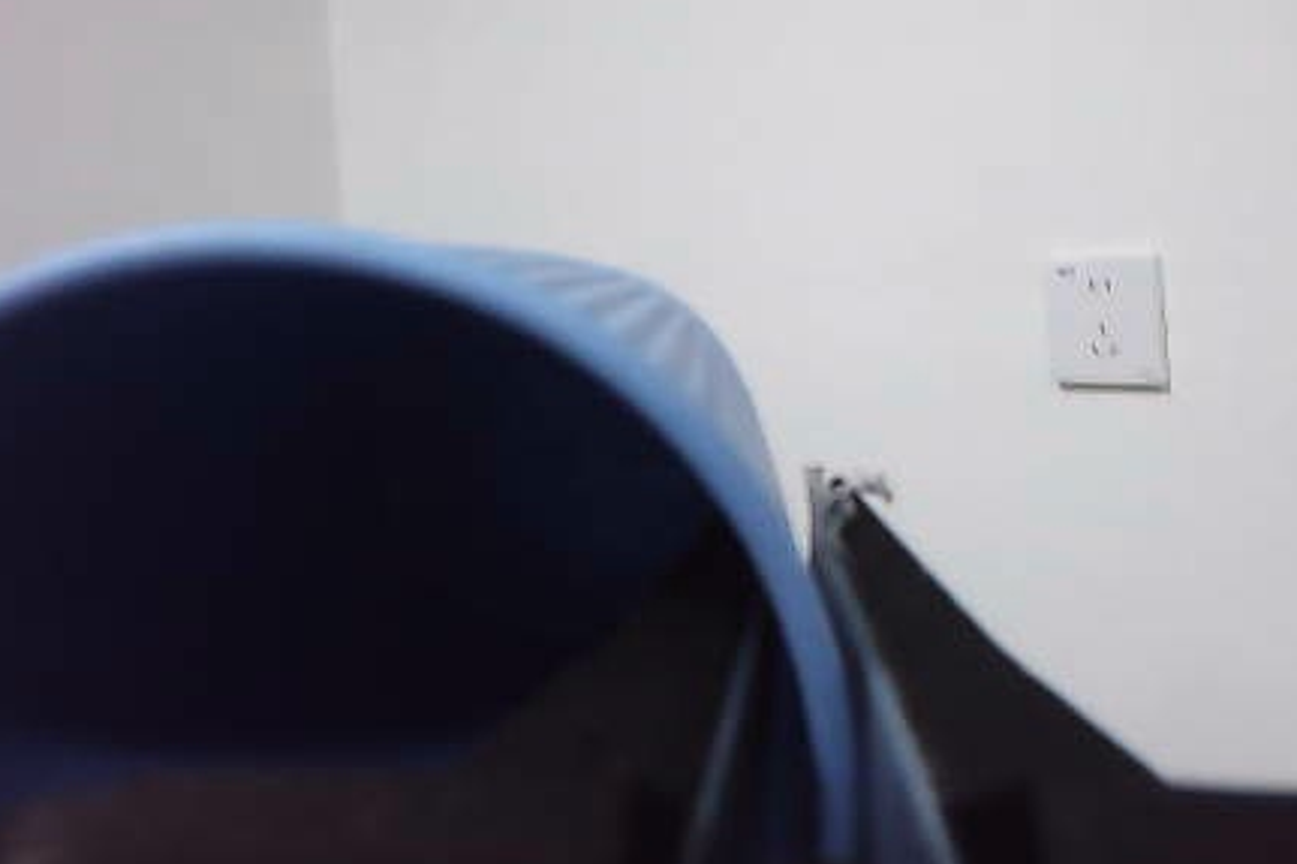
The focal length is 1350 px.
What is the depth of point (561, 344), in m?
0.097
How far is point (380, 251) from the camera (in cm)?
10.0
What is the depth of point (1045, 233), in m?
0.946
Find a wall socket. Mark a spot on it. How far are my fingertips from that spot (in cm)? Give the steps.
Where the fingertips would meet: at (808, 519), depth ≈ 13.4 cm
Wall socket: at (1102, 293), depth ≈ 92.3 cm
Forward = object depth − fingertip depth = 92.3 − 13.4 = 78.9 cm
Right of the fingertips ≈ 20.0 cm
Down from the fingertips ≈ -0.1 cm
Straight-line distance = √(forward² + right² + down²) = √(78.9² + 20.0² + (-0.1)²) = 81.4 cm
